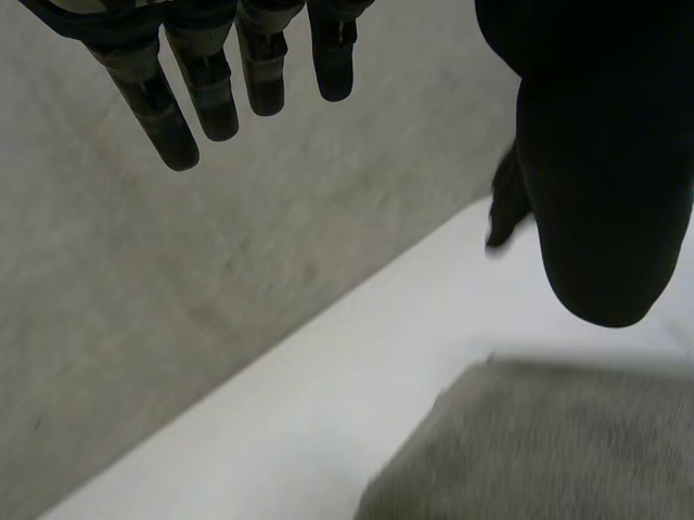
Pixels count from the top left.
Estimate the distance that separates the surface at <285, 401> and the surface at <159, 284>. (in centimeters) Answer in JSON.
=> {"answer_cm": 25.4}
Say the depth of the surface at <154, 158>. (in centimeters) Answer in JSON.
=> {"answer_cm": 59.6}
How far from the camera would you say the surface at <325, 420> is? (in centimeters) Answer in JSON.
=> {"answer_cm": 42.6}
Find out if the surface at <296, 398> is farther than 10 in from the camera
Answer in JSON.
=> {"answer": true}
